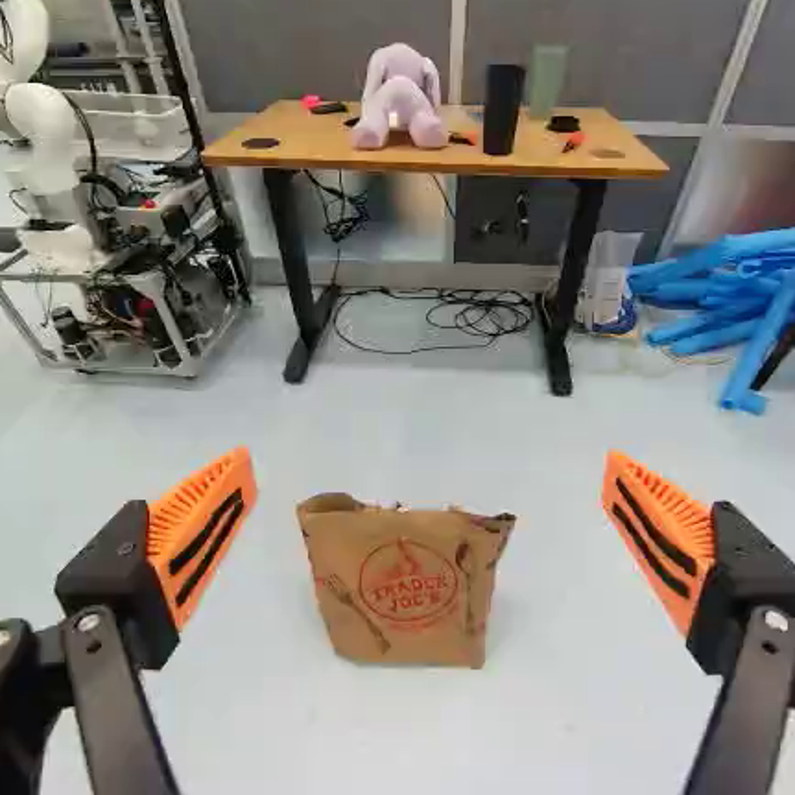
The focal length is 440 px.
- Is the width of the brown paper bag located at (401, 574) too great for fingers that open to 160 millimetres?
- yes
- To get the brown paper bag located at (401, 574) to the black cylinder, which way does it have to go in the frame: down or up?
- up
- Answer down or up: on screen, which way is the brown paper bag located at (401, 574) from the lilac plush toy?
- down
